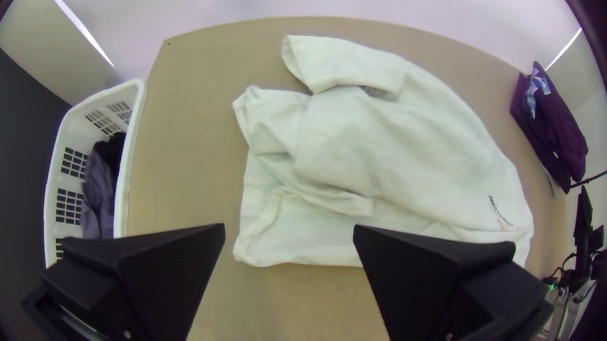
Prompt: what is distance of the spot at pixel (422,88) to the camera
Answer in a sentence.
Response: I'd say 0.263 metres.

Prompt: Okay, the spot at pixel (183,115) versus the spot at pixel (291,119): which one's closer to the camera? Answer in a sentence.
Response: The spot at pixel (291,119) is closer.

Prompt: Compute the depth of the spot at pixel (429,69) in camera coordinates. Answer in a sentence.
Response: I'd estimate 0.333 metres.

Prompt: distance from the spot at pixel (291,119) to the spot at pixel (183,115)? Tell me briefly.
Response: About 0.205 metres.

